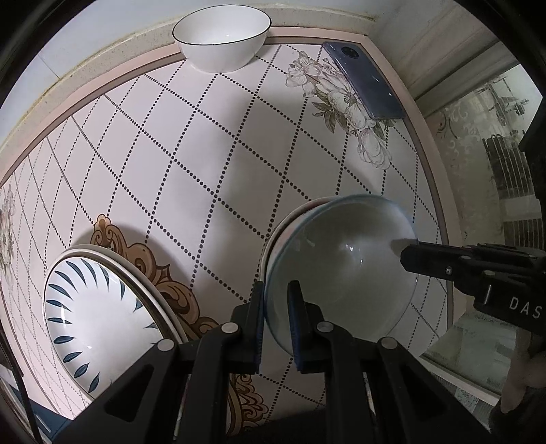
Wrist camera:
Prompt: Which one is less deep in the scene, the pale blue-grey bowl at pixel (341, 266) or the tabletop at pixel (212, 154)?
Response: The pale blue-grey bowl, I think.

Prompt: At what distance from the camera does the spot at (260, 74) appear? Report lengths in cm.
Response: 19.8 cm from the camera.

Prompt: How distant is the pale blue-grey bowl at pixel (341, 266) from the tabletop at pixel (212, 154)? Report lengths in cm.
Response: I'd say 15.5 cm.

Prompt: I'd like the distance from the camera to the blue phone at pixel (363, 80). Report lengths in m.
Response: It's roughly 0.211 m from the lens.

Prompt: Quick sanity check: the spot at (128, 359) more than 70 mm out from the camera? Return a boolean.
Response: true

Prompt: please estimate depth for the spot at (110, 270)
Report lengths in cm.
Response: Its depth is about 12.9 cm.

